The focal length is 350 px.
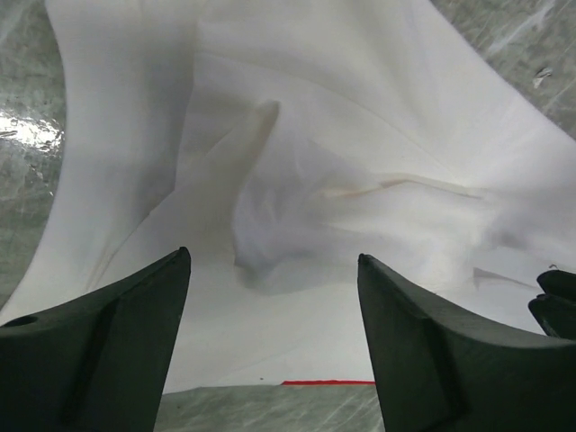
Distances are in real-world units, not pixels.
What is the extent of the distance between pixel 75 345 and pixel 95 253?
0.111 metres

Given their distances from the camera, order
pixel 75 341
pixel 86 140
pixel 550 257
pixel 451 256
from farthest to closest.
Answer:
pixel 550 257
pixel 451 256
pixel 86 140
pixel 75 341

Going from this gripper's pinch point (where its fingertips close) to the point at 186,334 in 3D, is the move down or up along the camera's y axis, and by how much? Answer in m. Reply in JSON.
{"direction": "down", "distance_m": 0.054}

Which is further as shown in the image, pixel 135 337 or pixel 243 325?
pixel 243 325

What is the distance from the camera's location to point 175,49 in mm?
143

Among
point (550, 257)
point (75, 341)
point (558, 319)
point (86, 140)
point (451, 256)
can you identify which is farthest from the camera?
point (550, 257)

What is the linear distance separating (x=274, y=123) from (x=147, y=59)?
6.3 centimetres

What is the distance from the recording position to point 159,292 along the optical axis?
11.5 cm

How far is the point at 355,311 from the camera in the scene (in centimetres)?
26.3

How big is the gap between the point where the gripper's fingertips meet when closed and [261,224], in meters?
0.052

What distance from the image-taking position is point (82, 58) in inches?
5.21

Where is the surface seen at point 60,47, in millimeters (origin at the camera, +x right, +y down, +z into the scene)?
(-83, -63, 128)

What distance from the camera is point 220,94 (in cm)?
15.8

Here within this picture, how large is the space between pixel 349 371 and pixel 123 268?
21.6 centimetres

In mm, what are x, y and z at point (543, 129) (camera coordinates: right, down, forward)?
(184, -64, 250)

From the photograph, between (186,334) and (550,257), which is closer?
(186,334)

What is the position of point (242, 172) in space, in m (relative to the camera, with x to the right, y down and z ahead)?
(-0.023, -0.023, 0.180)

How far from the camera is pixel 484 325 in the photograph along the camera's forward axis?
77 millimetres

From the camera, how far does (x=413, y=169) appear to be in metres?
0.218

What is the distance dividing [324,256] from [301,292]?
3.0 cm

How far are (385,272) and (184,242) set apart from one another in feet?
0.361

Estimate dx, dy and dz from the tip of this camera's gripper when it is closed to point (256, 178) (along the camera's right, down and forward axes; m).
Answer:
(-0.010, -0.038, 0.036)

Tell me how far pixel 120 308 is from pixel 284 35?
131 millimetres

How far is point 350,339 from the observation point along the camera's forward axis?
0.922 ft

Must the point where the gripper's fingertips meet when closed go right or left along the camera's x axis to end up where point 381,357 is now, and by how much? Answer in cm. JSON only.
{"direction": "right", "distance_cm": 3.7}

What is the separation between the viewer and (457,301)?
305 millimetres
